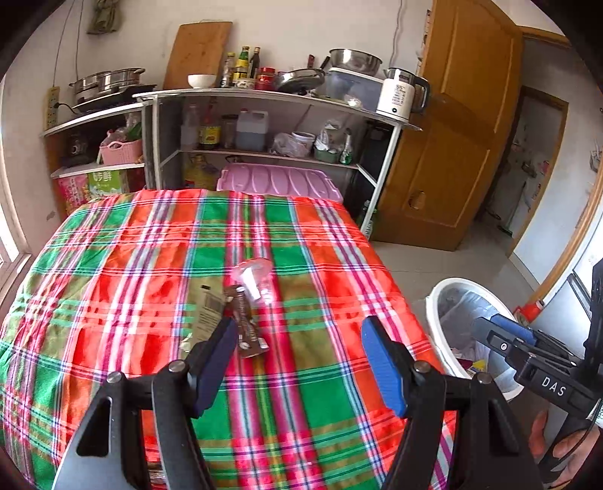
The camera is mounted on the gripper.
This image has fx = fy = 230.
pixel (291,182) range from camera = 39.2 inches.
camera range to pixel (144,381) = 2.5 inches.
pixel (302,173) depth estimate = 43.7 inches.
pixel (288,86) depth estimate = 29.1 inches.
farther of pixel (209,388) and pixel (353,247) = Pixel (353,247).
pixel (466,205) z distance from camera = 47.5 inches.
